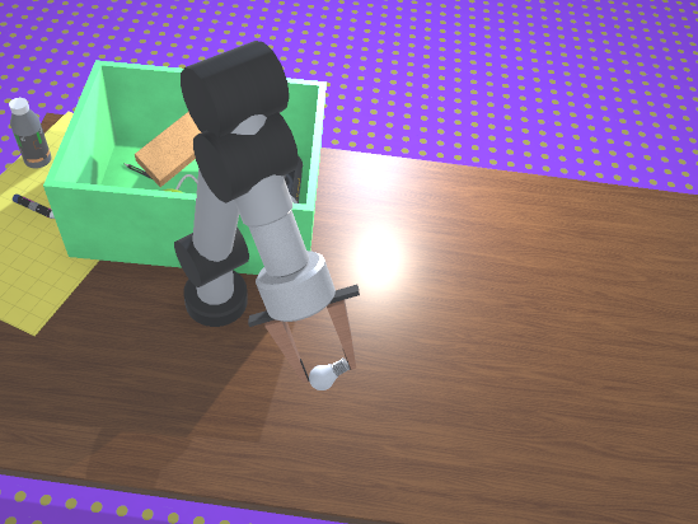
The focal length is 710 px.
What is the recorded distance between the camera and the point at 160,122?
1294 millimetres

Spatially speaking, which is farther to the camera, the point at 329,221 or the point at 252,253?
the point at 329,221

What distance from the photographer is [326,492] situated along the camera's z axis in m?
0.956

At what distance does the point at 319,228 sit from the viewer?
4.086 ft

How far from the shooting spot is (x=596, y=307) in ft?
3.928

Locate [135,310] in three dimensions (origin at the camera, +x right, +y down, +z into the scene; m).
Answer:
(-0.339, 0.078, 1.103)

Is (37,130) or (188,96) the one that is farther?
(37,130)

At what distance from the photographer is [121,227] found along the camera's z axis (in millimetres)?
1086

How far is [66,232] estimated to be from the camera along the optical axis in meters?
1.101

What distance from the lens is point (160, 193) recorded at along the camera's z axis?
1.031 meters

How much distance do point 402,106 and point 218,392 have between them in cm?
160.4

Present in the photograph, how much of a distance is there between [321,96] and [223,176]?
0.539 meters

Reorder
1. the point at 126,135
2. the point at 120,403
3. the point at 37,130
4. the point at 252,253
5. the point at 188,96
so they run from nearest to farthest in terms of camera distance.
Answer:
the point at 188,96, the point at 120,403, the point at 252,253, the point at 37,130, the point at 126,135

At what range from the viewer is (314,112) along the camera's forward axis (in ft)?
4.141

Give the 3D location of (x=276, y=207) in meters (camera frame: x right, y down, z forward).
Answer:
(-0.076, -0.057, 0.740)

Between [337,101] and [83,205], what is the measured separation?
1473mm

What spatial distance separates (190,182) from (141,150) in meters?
0.170
